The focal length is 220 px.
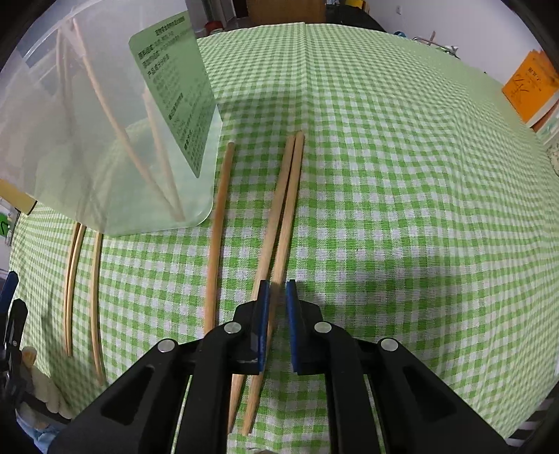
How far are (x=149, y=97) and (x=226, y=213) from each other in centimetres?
9.5

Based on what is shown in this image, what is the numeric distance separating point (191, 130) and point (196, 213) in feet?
0.167

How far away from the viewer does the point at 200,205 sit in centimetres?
12.6

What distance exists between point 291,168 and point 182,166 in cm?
8.0

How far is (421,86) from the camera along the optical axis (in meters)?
0.187

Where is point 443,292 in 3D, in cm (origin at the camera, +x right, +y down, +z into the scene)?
(10.8, 4.0, 10.7)

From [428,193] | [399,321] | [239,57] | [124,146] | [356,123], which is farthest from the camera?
[239,57]

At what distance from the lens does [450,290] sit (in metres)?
0.106

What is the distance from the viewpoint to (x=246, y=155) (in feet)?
0.523

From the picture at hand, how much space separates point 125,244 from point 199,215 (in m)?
0.076

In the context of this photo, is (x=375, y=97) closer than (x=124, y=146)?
No

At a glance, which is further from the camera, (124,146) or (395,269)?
(395,269)

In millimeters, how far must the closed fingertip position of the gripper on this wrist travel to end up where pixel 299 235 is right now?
36

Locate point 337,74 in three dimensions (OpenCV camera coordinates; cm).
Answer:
(7.0, -18.5, 19.7)

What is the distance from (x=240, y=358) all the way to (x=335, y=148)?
152 mm

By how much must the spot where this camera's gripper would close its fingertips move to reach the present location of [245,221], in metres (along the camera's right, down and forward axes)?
(-0.022, -0.043, 0.010)

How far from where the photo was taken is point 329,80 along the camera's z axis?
0.629 ft

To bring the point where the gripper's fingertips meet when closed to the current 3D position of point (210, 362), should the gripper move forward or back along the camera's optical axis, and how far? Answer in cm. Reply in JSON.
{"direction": "back", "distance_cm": 7.3}

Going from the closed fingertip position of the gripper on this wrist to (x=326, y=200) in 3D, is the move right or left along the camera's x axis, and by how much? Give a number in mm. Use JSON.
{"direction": "right", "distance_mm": 30}

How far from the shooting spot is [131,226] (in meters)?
0.128

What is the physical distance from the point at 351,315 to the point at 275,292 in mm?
46

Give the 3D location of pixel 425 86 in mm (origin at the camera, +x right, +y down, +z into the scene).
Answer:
(198, -195, 188)

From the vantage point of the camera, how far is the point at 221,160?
6.24 inches

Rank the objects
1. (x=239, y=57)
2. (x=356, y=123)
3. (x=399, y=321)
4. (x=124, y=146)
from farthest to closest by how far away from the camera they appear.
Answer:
(x=239, y=57) → (x=356, y=123) → (x=399, y=321) → (x=124, y=146)

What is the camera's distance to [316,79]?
0.194 m

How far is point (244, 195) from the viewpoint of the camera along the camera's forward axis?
0.479ft
